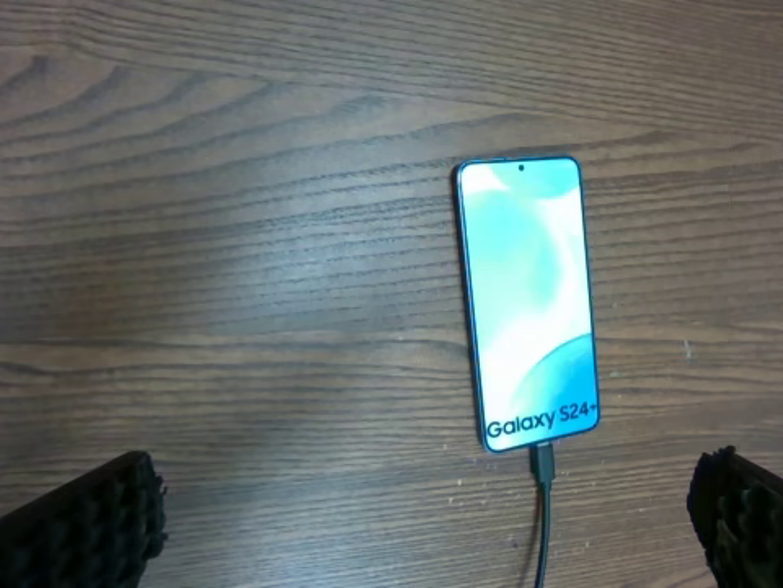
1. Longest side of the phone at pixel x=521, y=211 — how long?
155 millimetres.
